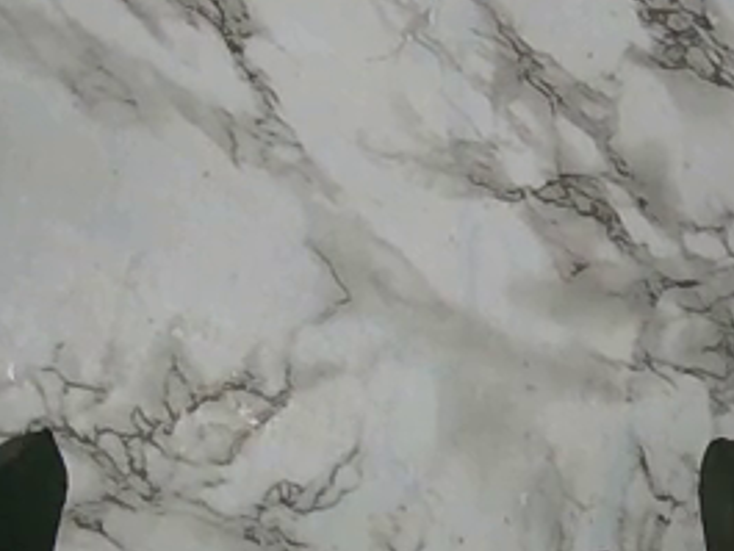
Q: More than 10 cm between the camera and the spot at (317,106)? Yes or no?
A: yes
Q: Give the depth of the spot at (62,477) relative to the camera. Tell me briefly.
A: 15.6 cm or so.
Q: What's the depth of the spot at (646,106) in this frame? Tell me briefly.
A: It's about 33.0 cm away.
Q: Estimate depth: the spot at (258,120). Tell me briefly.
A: The depth is 24.2 cm.
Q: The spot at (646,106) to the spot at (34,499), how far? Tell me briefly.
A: About 24.3 cm.
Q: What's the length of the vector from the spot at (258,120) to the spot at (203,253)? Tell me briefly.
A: 3.3 cm or so.
